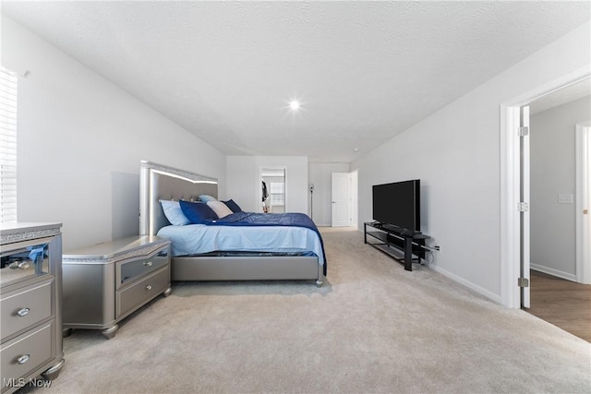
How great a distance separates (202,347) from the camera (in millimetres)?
1460

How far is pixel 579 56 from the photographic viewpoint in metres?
1.50

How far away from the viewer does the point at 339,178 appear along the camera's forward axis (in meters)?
7.50

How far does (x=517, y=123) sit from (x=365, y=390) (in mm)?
2637

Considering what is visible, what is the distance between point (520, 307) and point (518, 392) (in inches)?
50.2

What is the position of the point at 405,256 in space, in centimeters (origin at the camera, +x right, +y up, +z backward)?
(161, -87, -301)

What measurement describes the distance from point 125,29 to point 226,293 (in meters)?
2.45

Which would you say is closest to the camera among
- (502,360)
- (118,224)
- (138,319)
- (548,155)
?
(502,360)

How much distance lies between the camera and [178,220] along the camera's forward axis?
2.55m

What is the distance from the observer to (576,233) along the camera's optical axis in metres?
2.59

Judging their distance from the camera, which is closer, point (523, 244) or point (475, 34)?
point (475, 34)

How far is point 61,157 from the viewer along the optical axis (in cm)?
177

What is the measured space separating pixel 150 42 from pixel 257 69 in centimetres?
83

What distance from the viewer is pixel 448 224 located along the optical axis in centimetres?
277

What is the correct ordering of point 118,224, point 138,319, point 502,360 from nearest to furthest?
point 502,360
point 138,319
point 118,224

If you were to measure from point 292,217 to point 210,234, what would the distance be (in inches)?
52.6

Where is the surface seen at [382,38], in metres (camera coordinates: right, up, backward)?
(0.65, 1.18, -1.54)

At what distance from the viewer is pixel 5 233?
0.98m

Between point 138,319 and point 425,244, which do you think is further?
point 425,244

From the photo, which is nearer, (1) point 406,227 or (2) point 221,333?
(2) point 221,333

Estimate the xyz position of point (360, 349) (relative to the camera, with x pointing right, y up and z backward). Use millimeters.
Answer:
(455, -1064, -1441)

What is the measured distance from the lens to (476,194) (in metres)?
2.34

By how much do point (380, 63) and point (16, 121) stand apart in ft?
9.43
